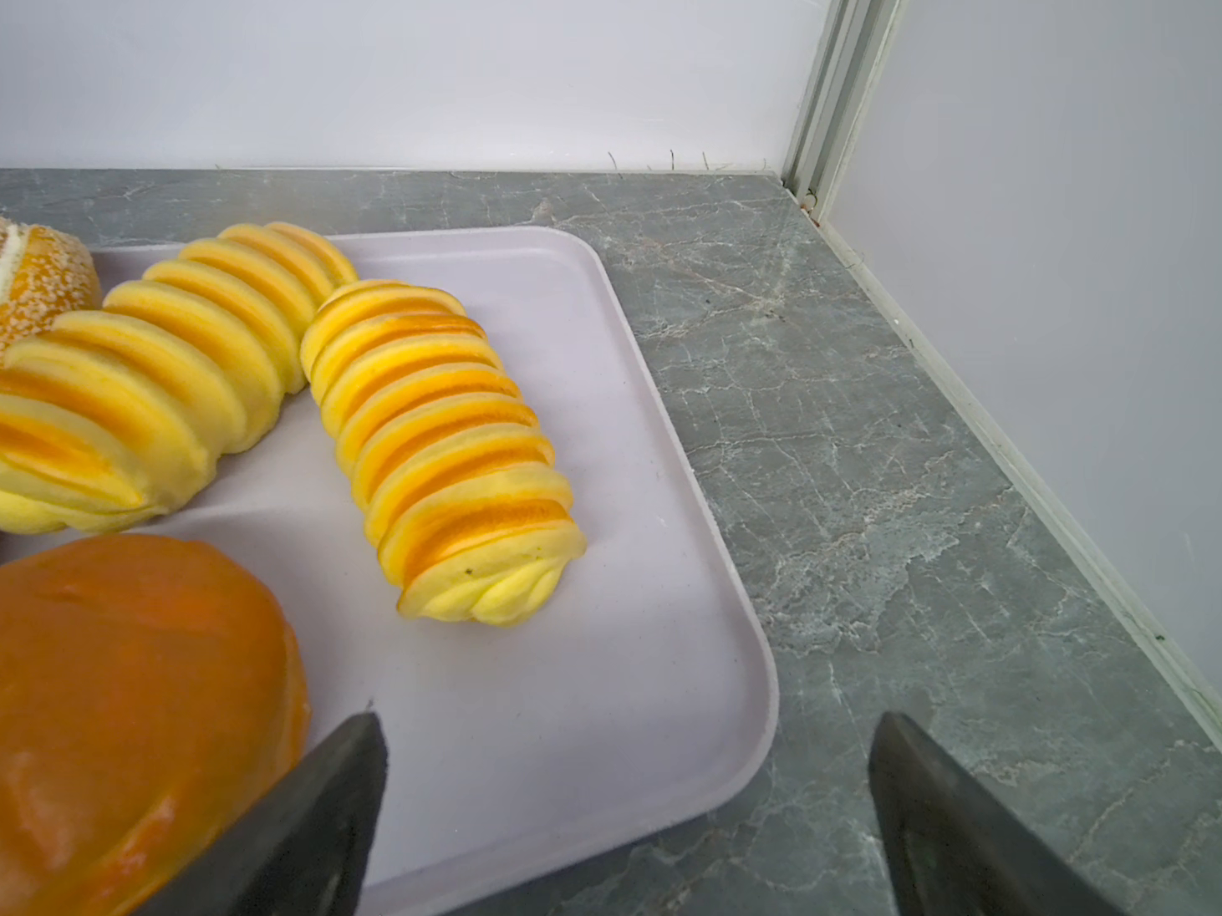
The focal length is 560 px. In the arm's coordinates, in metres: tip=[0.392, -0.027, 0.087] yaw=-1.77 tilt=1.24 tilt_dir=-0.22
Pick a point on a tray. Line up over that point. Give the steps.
Tray: pixel (580, 728)
Spot straight below the gripper: (599, 837)
Gap right in the picture ≈ -0.006 m
Gap up in the picture ≈ 0.026 m
Picture right, in the arm's axes = (cos(yaw), sin(yaw)) = (cos(-1.77), sin(-1.77)) = (-0.198, -0.980)
Picture up, in the arm's axes = (-sin(yaw), cos(yaw)) = (0.980, -0.198)
Move = gap right · picture right + gap up · picture up = -0.006 · (-0.198, -0.980) + 0.026 · (0.980, -0.198) = (0.027, 0.001) m
Target = tip + move = (0.392, -0.027) + (0.027, 0.001) = (0.419, -0.026) m
Length of the move = √(0.027² + 0.001²) = 0.027 m
Lined up before moving (within 0.02 m)? 0.027 ≥ 0.02, so no
